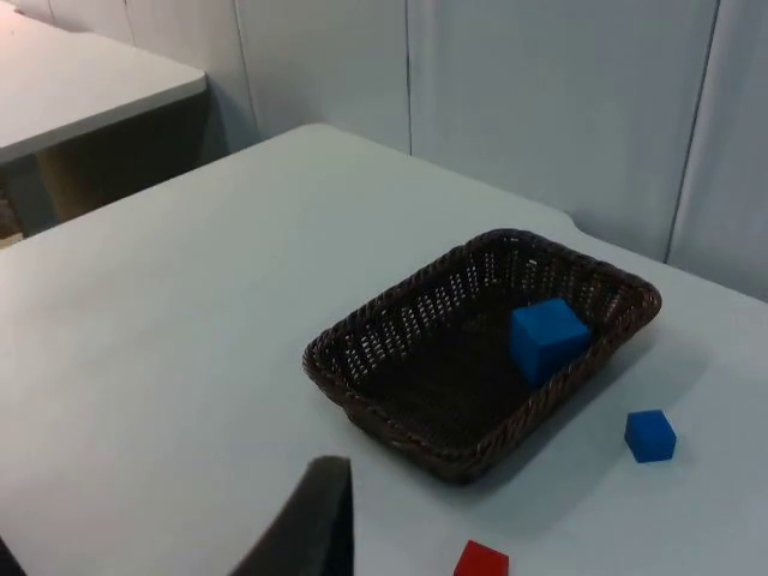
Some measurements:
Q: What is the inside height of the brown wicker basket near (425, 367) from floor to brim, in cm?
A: 5.8
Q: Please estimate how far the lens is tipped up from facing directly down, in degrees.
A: 55
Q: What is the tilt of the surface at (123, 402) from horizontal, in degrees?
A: 0
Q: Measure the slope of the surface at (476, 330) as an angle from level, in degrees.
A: 1
